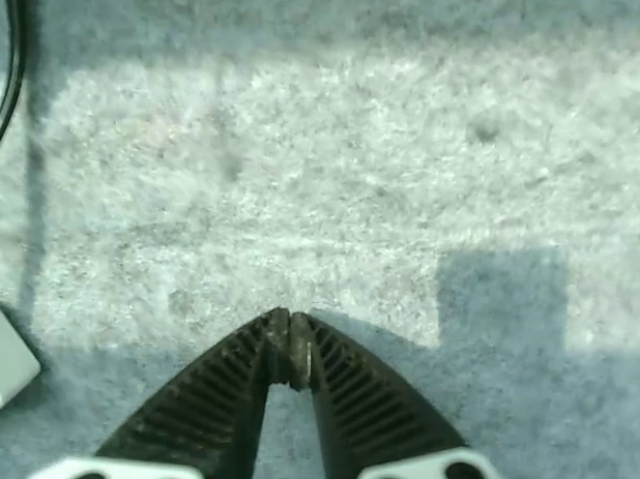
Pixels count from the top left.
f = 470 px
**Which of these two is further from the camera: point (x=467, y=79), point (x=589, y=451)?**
point (x=589, y=451)

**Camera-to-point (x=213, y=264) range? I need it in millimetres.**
142 millimetres

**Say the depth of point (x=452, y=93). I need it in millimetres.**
124 millimetres

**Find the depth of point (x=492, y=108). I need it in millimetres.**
124 millimetres

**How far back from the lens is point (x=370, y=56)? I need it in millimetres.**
123 millimetres

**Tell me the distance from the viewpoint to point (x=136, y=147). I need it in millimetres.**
134 millimetres

